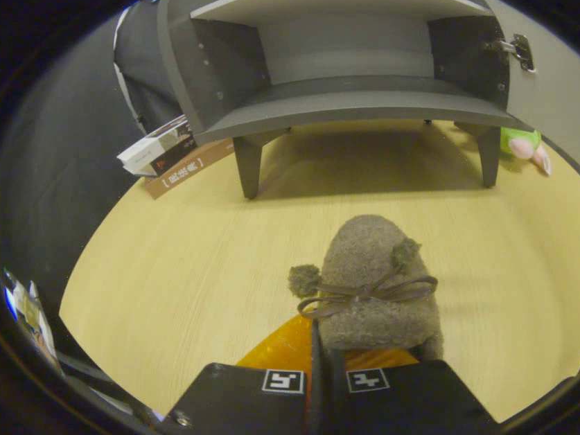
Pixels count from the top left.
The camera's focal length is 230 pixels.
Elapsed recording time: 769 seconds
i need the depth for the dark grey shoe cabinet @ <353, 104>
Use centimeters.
18.7 cm, roughly.
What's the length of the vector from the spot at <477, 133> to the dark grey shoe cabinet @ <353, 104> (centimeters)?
18.2 cm or so.
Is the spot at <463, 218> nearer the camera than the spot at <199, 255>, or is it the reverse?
The spot at <463, 218> is closest.
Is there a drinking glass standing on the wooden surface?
No, there is no drinking glass on the wooden surface.
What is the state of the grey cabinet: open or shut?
Open.
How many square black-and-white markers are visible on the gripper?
Two markers.
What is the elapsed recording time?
The elapsed recording time is 769 seconds.
